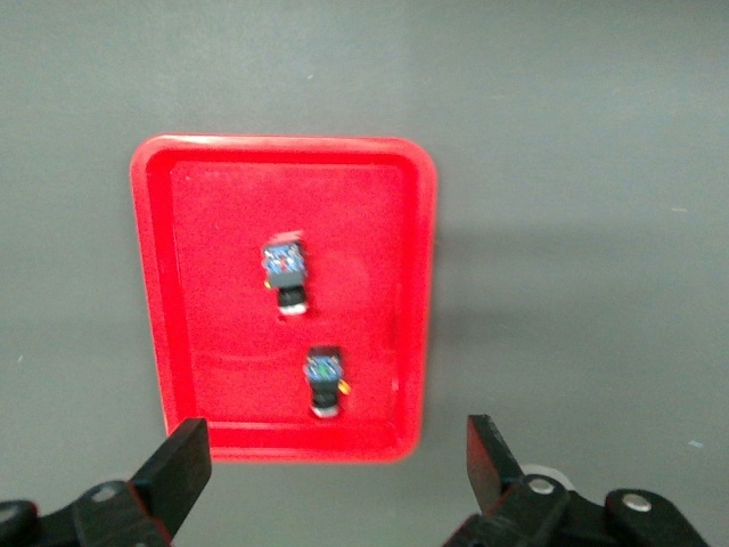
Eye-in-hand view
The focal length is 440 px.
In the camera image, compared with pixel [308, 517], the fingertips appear higher.
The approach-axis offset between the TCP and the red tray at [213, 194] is 24.9 cm.
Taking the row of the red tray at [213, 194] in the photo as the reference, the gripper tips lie below it.
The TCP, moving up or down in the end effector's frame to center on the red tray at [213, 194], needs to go 11.8 cm up.
